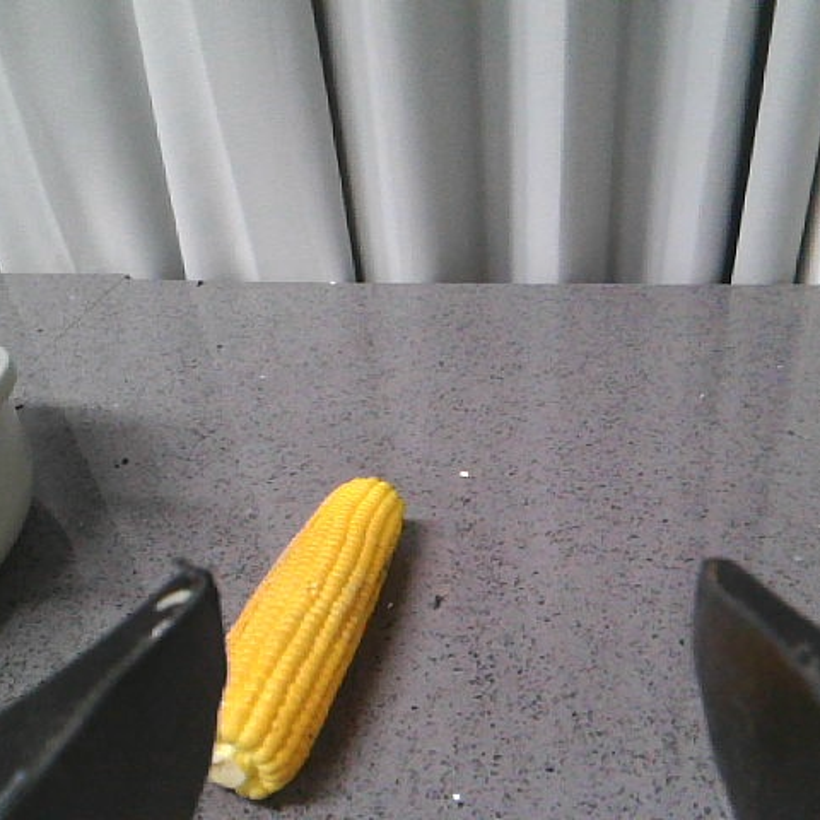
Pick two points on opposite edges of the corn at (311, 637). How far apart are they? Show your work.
True size ≈ 4.8 cm
Endpoints: (245, 607), (353, 656)
Size in pixels = √((353 - 245)² + (656 - 607)²) = 119 px
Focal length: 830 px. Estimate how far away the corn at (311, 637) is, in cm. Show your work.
Depth = focal length · true size / size in pixels = 830 · 4.8 / 119 = 33.5 cm
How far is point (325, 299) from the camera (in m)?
0.677
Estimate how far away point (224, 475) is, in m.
0.488
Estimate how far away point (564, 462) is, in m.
0.482
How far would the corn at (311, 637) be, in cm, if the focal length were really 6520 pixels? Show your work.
Depth = focal length · true size / size in pixels = 6520 · 4.8 / 119 = 263.0 cm
